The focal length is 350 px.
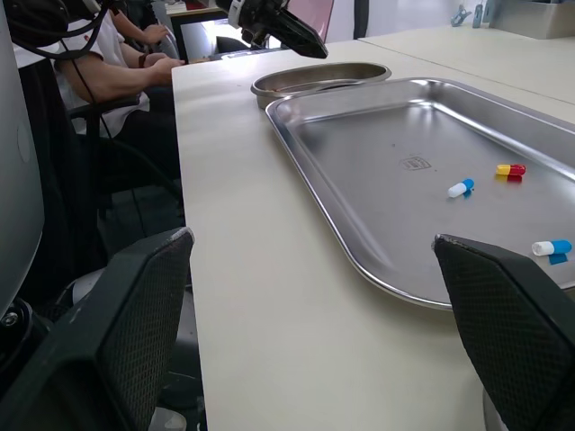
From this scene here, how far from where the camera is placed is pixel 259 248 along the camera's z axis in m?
0.219

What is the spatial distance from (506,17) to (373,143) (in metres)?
0.598

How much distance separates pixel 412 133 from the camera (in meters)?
0.337

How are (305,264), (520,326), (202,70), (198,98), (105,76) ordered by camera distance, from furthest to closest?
(105,76)
(202,70)
(198,98)
(305,264)
(520,326)

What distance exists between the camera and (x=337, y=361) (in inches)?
5.97

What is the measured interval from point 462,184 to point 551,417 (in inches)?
8.07

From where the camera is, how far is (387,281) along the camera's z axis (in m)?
0.154

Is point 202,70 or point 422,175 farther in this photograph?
point 202,70

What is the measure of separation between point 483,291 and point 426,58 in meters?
0.596

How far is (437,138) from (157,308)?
315 mm

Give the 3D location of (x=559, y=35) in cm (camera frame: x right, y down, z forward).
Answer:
(46.8, -31.0, 59.6)

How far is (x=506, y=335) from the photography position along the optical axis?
0.070 metres

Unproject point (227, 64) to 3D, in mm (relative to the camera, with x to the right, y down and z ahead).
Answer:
(-120, -297, 686)

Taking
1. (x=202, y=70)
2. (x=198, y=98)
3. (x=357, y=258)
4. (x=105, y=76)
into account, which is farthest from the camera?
(x=105, y=76)

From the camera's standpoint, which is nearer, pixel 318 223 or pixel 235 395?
pixel 235 395

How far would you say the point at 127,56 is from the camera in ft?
3.393

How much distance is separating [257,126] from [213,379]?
0.964ft

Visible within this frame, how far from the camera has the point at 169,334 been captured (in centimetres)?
8.1

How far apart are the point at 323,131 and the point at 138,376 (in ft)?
1.047

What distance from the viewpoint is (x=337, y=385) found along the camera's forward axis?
14.2 cm

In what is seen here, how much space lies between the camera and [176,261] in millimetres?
88

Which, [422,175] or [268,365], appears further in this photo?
[422,175]

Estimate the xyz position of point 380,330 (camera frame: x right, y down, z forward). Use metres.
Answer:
(0.043, 0.054, 0.162)
